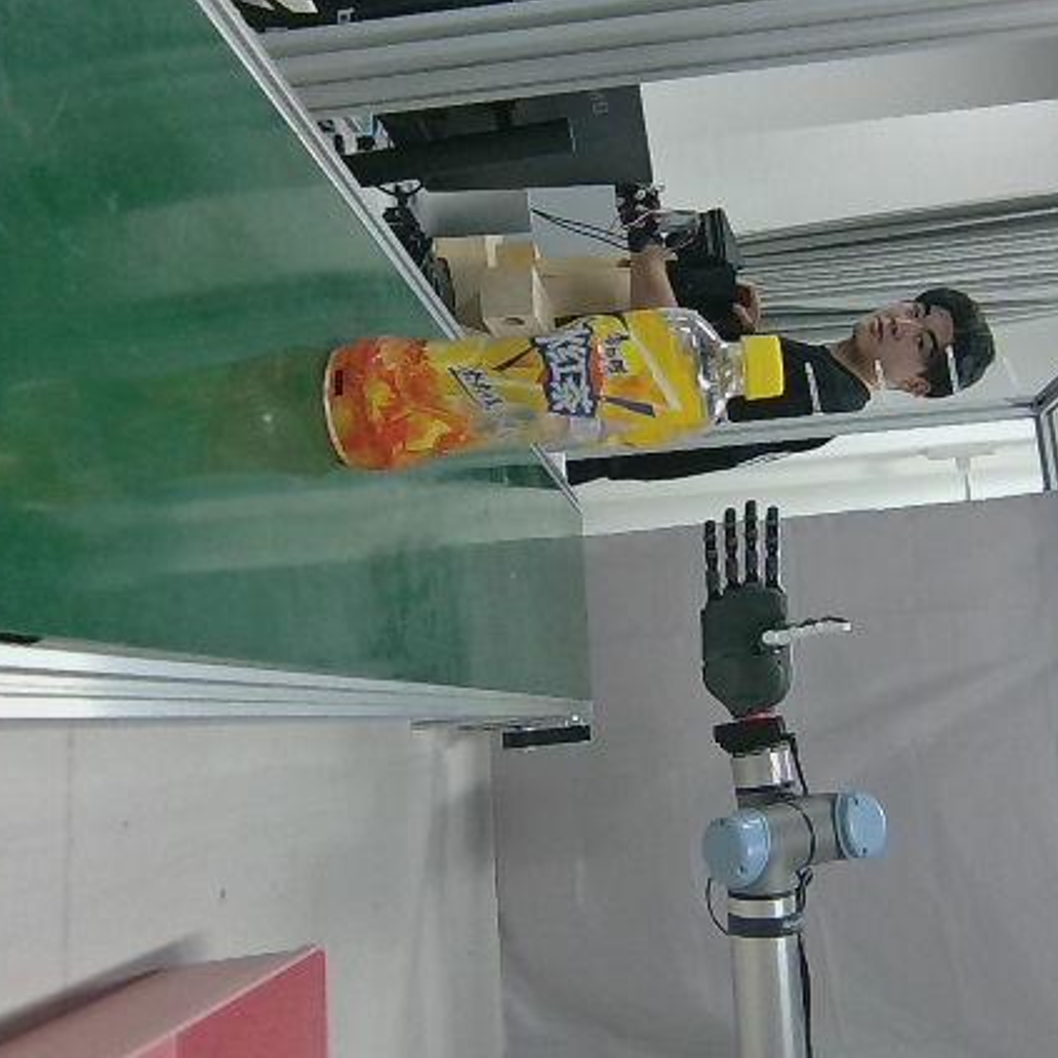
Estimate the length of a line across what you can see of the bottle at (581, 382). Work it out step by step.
Actual size: about 24.2 cm
Endpoints: (327, 406), (780, 365)
Size in the image = sqrt((780 - 327)^2 + (406 - 365)^2) = 455 px
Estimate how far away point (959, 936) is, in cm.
166.9
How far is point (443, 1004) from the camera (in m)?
1.407
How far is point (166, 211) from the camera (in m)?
0.394
